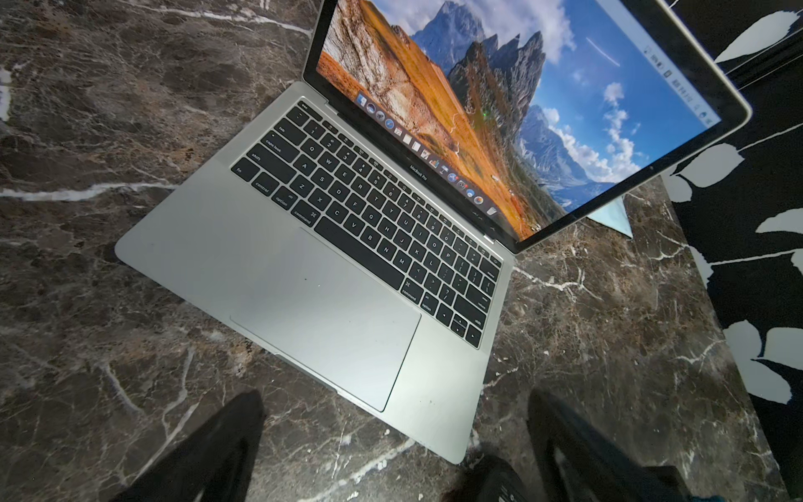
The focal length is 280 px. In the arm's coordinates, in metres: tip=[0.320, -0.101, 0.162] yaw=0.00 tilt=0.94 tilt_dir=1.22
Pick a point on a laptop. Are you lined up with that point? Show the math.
Laptop: pixel (469, 121)
Spot straight below the gripper: (314, 384)
Gap right in the picture ≈ 0.101 m
Gap up in the picture ≈ 0.206 m
Picture right, in the arm's axes = (cos(yaw), sin(yaw)) = (cos(0.00), sin(0.00)) = (1.000, 0.000)
Picture up, in the arm's axes = (-sin(yaw), cos(yaw)) = (0.000, 1.000)
Move = gap right * picture right + gap up * picture up = 0.101 * (1.000, 0.000) + 0.206 * (0.000, 1.000) = (0.101, 0.206) m
Goal = tip + move = (0.320, -0.101) + (0.101, 0.206) = (0.421, 0.105) m
Length of the move = sqrt(0.101^2 + 0.206^2) = 0.229 m
Lined up (within 0.02 m)? 0.229 >= 0.02, so no
